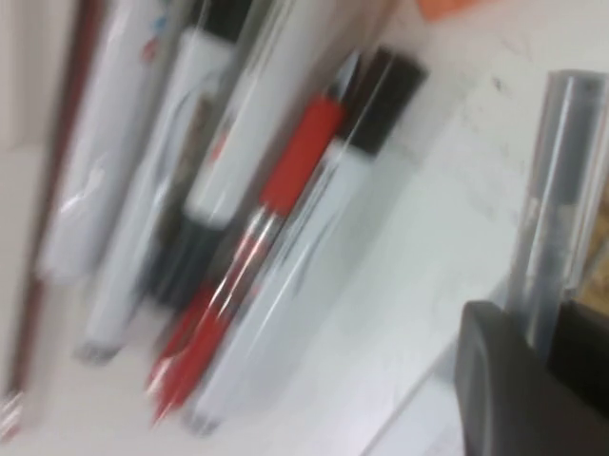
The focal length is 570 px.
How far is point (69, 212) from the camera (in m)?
0.19
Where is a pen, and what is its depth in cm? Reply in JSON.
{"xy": [324, 114], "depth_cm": 18.5}
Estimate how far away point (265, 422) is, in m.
0.23
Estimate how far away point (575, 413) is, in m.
0.06
